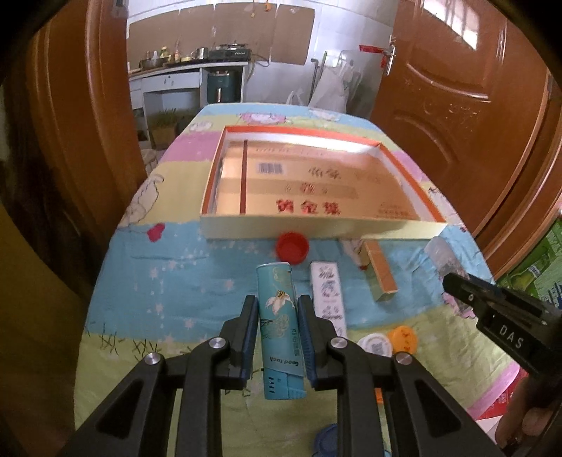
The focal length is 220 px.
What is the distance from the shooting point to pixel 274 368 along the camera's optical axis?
97mm

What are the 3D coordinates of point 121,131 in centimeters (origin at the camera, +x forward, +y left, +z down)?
(17.8, 18.8, -13.6)

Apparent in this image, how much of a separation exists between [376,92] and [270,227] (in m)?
1.642

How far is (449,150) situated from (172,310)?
0.834 metres

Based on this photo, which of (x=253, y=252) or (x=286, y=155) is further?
(x=286, y=155)

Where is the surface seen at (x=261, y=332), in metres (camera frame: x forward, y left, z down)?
(0.112, 0.010, 0.047)

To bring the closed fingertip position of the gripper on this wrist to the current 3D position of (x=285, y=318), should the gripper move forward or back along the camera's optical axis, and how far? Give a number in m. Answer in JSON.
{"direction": "back", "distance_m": 0.018}

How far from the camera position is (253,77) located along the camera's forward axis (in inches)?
59.09

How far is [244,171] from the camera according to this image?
27.8 cm

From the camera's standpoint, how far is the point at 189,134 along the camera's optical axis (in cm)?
36.2

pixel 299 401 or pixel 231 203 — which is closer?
pixel 299 401

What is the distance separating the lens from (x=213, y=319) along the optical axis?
0.510 feet

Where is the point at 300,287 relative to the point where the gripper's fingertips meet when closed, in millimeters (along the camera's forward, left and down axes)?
(54, -18, 1)

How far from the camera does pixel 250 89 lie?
1.584 m

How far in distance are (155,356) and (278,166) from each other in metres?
0.280

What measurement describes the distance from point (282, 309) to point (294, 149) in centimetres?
29.6

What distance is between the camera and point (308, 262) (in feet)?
0.660

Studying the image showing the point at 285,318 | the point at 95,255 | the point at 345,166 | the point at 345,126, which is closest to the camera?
the point at 285,318

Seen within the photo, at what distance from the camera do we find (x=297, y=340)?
0.352 feet

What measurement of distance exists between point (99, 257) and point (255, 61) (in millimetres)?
2045

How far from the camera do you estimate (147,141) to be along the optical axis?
58.69 inches

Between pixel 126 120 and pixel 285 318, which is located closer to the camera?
pixel 285 318

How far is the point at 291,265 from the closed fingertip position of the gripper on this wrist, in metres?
0.070

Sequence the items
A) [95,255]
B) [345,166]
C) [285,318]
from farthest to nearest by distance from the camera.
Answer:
[345,166], [95,255], [285,318]

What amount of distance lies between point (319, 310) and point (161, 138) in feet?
6.450

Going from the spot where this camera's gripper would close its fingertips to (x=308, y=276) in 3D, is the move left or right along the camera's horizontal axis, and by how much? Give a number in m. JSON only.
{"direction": "right", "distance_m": 0.027}

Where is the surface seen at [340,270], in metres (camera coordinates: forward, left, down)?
(0.199, -0.058, 0.023)
